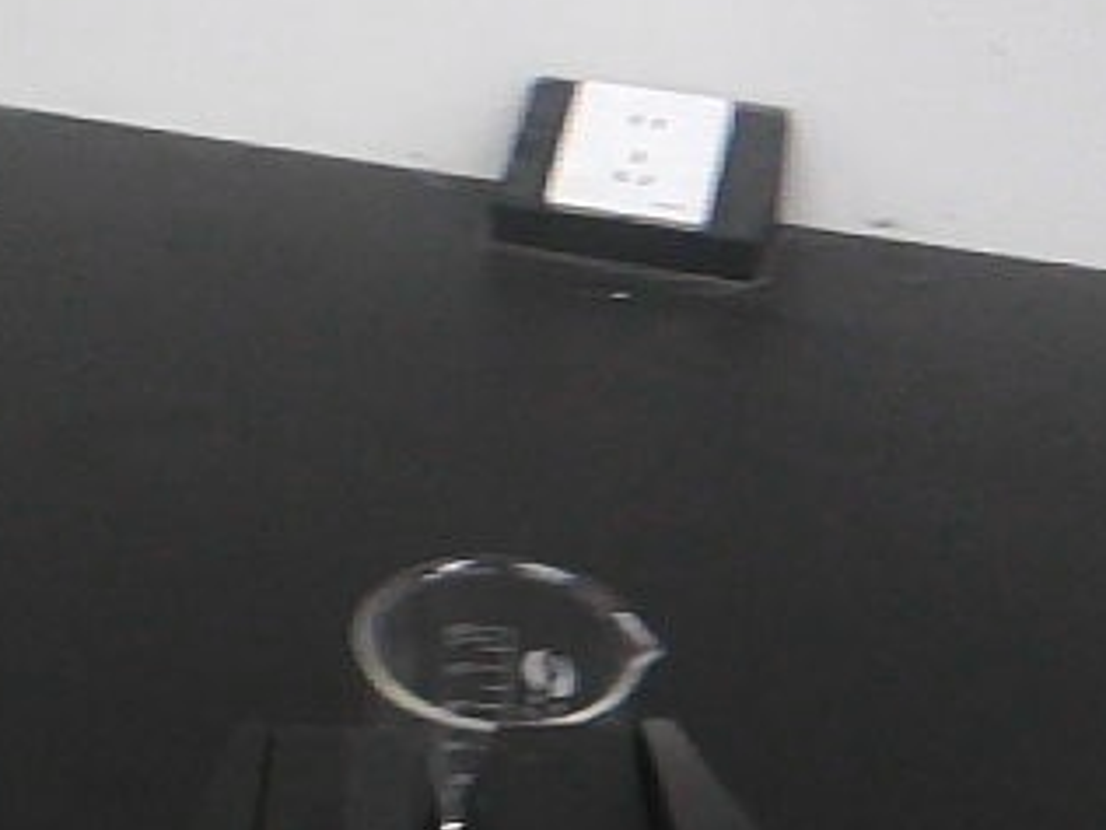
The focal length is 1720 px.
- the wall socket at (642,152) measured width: 86 millimeters.
